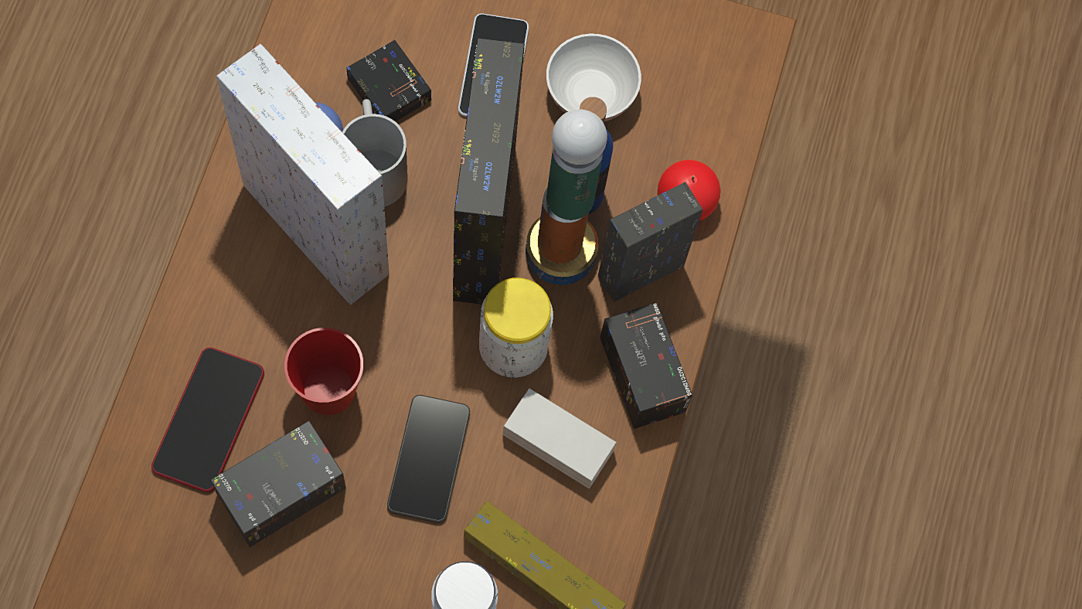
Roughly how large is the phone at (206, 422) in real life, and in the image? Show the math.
True span ≈ 15.9 cm
Endpoints: (180, 483), (236, 356)
Apparent span = √((236 - 180)² + (483 - 356)²) = 139 px
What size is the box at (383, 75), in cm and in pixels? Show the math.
True span ≈ 8.8 cm
Endpoints: (369, 55), (409, 112)
Apparent span = √((409 - 369)² + (112 - 55)²) = 70 px
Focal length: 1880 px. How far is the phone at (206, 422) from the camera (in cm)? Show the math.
Depth = focal length · true span / apparent span = 1880 · 15.9 / 139 = 215.1 cm
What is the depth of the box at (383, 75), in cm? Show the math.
Depth = focal length · true span / apparent span = 1880 · 8.8 / 70 = 236.3 cm
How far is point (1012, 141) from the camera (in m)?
3.275
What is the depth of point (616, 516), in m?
2.140
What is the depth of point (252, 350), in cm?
218.6
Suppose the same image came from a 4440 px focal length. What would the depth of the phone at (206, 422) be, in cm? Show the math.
Depth = focal length · true span / apparent span = 4440 · 15.9 / 139 = 507.9 cm
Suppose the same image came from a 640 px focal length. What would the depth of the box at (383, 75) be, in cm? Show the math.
Depth = focal length · true span / apparent span = 640 · 8.8 / 70 = 80.5 cm
